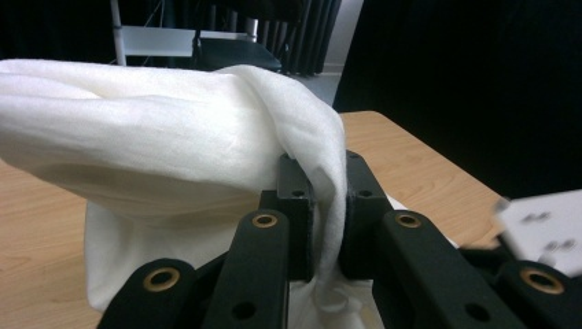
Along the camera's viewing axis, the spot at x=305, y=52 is 249.2 centimetres out.
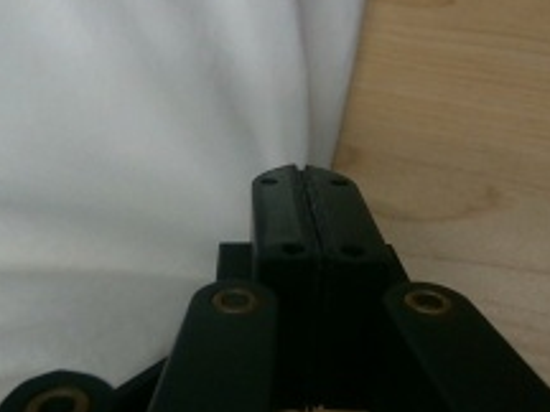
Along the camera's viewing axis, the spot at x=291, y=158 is 10.8 centimetres out.
